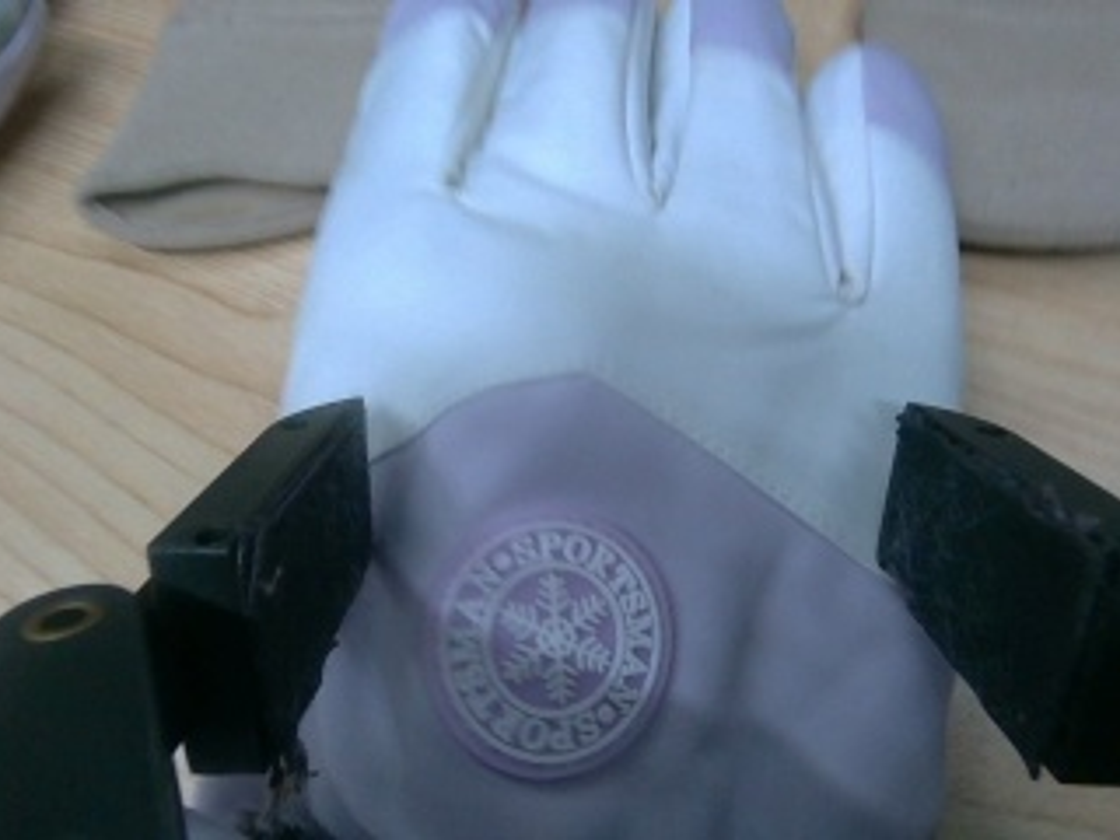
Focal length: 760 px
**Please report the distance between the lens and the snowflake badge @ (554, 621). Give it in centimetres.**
Somewhere near 7.9 centimetres.

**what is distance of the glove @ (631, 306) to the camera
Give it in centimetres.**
About 10.2 centimetres from the camera.

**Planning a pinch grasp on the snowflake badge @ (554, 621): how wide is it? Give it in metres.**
Somewhere near 0.024 metres.

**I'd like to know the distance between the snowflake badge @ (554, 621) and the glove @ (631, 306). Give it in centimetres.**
~4.4 centimetres

